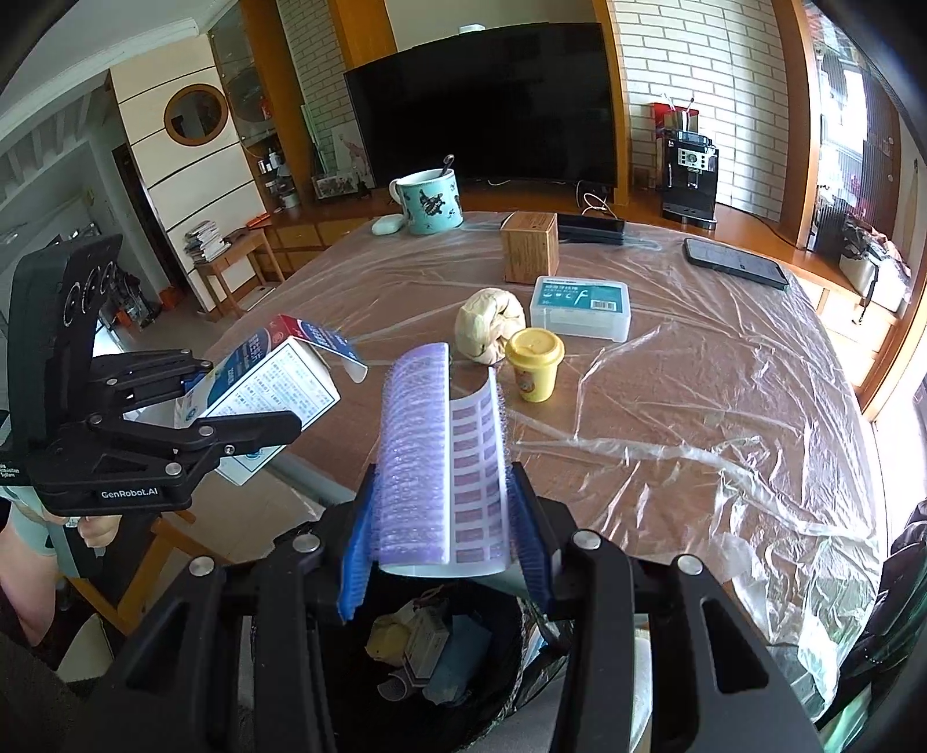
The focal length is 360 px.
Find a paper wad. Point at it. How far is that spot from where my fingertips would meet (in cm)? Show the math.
Where the fingertips would meet: at (448, 488), depth: about 12.9 cm
Paper wad: at (489, 324), depth: about 23.6 cm
Forward = object depth - fingertip depth = 23.6 - 12.9 = 10.7 cm
Right of the fingertips: about 2.9 cm
Down from the fingertips: about -8.0 cm
Distance = sqrt(forward^2 + right^2 + down^2) = sqrt(10.7^2 + 2.9^2 + (-8.0)^2) = 13.7 cm
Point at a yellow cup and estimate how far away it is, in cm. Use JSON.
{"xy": [533, 362], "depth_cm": 20.4}
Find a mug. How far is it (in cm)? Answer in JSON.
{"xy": [429, 199], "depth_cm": 43.2}
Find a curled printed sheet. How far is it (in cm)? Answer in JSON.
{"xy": [478, 458], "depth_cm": 10.0}
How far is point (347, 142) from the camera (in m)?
1.90
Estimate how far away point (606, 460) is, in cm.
19.2
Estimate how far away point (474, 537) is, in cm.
8.6
